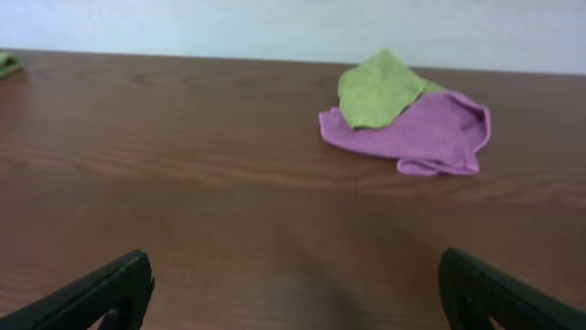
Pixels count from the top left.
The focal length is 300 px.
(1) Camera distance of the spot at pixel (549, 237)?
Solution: 0.294 meters.
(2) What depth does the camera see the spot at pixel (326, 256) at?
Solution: 0.278 meters.
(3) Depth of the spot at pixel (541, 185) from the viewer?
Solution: 0.346 meters.
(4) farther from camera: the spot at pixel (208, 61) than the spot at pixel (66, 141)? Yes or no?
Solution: Yes.
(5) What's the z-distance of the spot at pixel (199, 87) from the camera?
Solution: 0.519 meters.
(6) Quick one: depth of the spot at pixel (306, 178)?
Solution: 0.353 meters.
